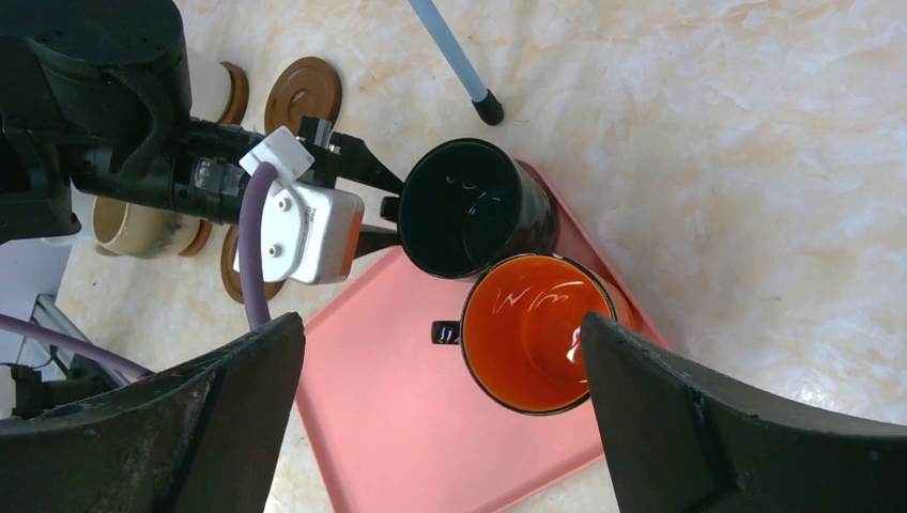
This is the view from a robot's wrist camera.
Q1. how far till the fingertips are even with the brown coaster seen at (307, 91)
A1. 38.0 cm

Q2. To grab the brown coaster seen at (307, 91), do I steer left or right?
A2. Left

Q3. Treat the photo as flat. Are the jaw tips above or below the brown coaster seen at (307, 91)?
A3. Below

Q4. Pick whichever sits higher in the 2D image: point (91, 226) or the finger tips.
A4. Point (91, 226)

